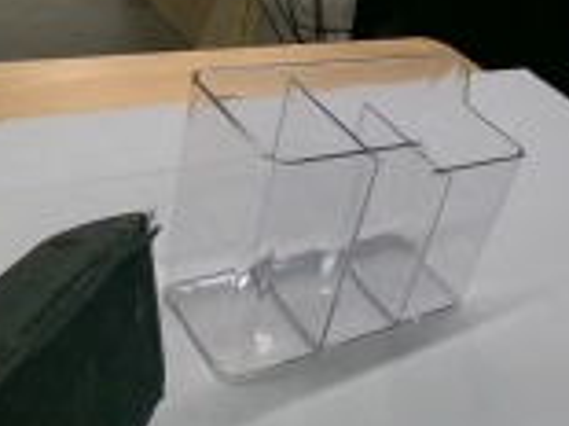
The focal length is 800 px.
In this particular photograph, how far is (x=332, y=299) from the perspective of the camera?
0.309 metres

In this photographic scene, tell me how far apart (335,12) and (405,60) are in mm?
1575

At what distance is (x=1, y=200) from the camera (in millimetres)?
372

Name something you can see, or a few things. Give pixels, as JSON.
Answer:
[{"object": "clear plastic organizer", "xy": [339, 203]}]

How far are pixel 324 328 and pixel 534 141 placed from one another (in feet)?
0.895

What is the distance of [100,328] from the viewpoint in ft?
0.275

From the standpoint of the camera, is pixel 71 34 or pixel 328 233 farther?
pixel 71 34

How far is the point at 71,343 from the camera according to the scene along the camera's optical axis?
78mm

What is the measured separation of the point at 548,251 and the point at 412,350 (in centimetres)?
12.5

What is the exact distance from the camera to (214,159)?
0.918 ft

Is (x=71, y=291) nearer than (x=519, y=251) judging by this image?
Yes

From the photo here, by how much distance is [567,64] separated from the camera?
4.064 ft

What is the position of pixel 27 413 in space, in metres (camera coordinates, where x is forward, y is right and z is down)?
(0.072, -0.021, 0.017)

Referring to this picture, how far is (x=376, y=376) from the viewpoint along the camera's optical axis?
32.3cm

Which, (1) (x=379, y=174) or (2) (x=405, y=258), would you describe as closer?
(1) (x=379, y=174)

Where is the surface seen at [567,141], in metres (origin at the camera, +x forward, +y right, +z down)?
(0.534, 0.197, -0.050)

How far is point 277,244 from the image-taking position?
0.272 meters

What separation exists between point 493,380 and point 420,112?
0.121 m
